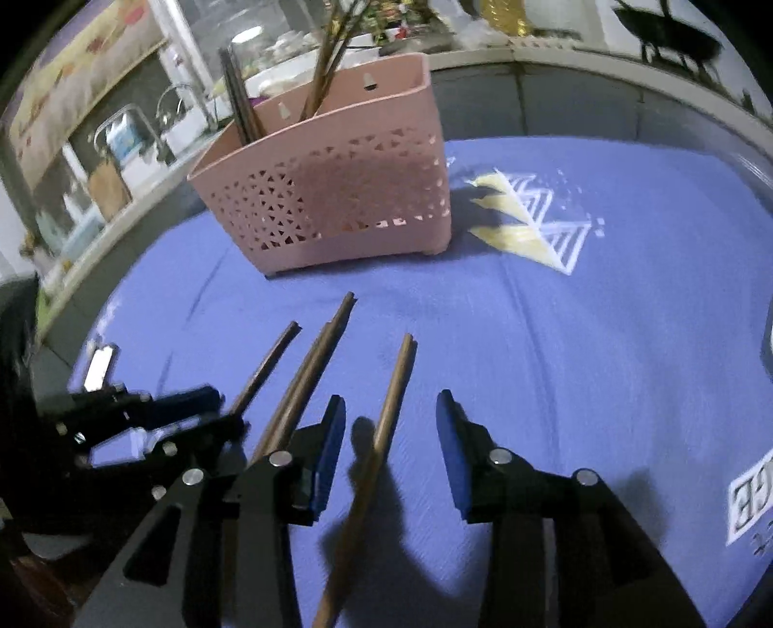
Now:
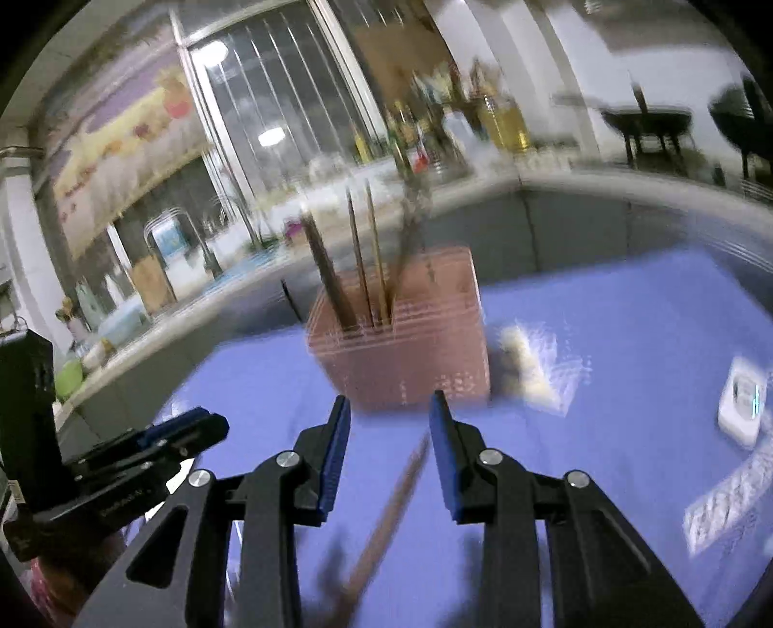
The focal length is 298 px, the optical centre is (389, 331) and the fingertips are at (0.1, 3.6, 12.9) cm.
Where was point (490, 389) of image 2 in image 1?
[452, 227]
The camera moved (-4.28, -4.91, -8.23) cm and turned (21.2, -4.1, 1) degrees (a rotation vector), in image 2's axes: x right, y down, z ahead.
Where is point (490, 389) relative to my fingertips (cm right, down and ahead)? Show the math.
In image 1: (452, 227)
Lens distortion: too large to triangulate
Depth ≈ 26.5 cm
Right of the camera ≈ 9.5 cm
Down from the camera ≈ 5.4 cm
From the fingertips = (right, down, depth) - fingertips = (9.5, 5.4, 26.5) - (0.1, 3.6, 12.9) = (9.4, 1.8, 13.6) cm
Between the fingers? no
